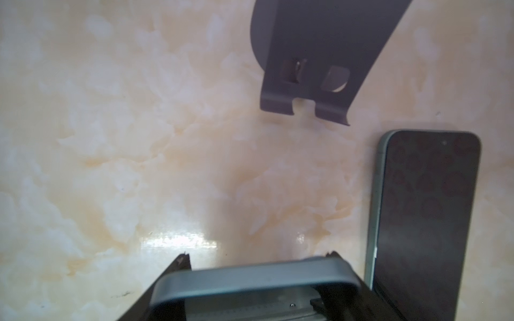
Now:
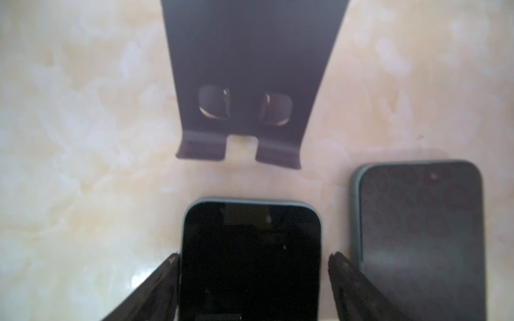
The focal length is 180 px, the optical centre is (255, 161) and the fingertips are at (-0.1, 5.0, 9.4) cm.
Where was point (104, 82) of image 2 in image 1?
[193, 47]
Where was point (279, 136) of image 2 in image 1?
[332, 101]
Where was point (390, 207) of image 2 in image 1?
[407, 164]
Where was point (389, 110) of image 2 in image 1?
[416, 89]
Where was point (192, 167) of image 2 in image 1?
[259, 122]
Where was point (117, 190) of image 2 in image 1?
[202, 135]
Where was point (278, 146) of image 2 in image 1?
[331, 108]
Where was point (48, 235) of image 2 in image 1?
[150, 165]
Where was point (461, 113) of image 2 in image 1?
[474, 95]
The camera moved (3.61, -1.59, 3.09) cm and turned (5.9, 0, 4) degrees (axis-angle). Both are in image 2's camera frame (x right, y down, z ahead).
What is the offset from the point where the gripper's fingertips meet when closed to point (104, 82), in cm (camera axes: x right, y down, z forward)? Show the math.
Same point in image 1: (193, 47)
Lens distortion: small
Corrected for the turn = (193, 47) rotated by (-5.9, 0, -4) degrees = (190, 76)
Disparity in x = 190 - 104 = 86 px
Pixels from centre = 190 - 255 = -65 px
Depth = (focal length * move right - pixels from centre * move ahead) / disparity = (180 * 3.61 - (-65) * 3.09) / 86 = (649.8 - (-200.85)) / 86 = 850.65 / 86 = 9.9 cm
Right of the camera ≈ -8.3 cm
Down from the camera ≈ -4.1 cm
From the fingertips = (right, down, depth) - fingertips = (-8.3, -4.1, 9.9) - (-0.1, 5.0, 9.4) = (-8.2, -9.1, 0.5) cm
Would closing now pinch that exact spot? no
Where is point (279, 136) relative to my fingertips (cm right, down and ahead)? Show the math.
Same point in image 1: (332, 101)
Lens distortion: small
Corrected for the turn = (332, 101) rotated by (-5.9, 0, -4) degrees = (326, 116)
Disparity in x = 326 - 279 = 47 px
Pixels from centre = 326 - 255 = 71 px
Depth = (focal length * move right - pixels from centre * move ahead) / disparity = (180 * 3.61 - 71 * 3.09) / 47 = (649.8 - 219.39) / 47 = 430.41 / 47 = 9.2 cm
Right of the camera = (x - centre x) * depth / focal length = (279 - 255) * 9.2 / 180 = 1.2 cm
Down from the camera = (y - centre y) * depth / focal length = (136 - 161) * 9.2 / 180 = -1.3 cm
From the fingertips = (right, down, depth) - fingertips = (1.2, -1.3, 9.2) - (-0.1, 5.0, 9.4) = (1.3, -6.3, -0.2) cm
Would closing now pinch that exact spot? no
